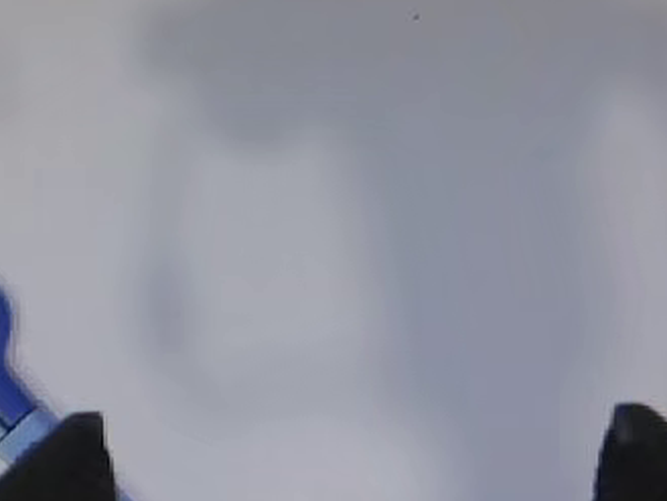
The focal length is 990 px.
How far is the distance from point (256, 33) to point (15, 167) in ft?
0.290

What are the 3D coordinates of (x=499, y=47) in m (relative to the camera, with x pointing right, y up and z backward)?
(0.052, 0.064, -0.311)

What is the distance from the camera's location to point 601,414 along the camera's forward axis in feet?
1.023

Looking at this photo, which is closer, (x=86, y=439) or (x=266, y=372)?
(x=86, y=439)

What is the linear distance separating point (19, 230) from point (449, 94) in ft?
0.472

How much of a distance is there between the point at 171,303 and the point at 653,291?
152mm

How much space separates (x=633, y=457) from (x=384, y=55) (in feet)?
0.741

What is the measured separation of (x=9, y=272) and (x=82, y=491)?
23.3cm

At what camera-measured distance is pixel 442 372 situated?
0.315 metres

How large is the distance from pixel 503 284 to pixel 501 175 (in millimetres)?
35

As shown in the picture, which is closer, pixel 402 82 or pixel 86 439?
pixel 86 439

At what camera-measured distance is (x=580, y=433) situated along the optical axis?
0.312 metres

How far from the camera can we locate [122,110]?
319 millimetres

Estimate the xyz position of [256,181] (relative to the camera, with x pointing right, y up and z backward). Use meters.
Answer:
(-0.025, 0.022, -0.317)

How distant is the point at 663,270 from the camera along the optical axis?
0.309 meters

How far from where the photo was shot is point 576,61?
309mm

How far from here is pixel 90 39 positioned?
12.57 inches

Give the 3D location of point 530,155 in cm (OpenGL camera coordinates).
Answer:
(6.2, 3.0, -31.1)

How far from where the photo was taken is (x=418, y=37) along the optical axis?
313mm

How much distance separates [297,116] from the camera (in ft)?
1.036

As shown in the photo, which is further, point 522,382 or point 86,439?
point 522,382
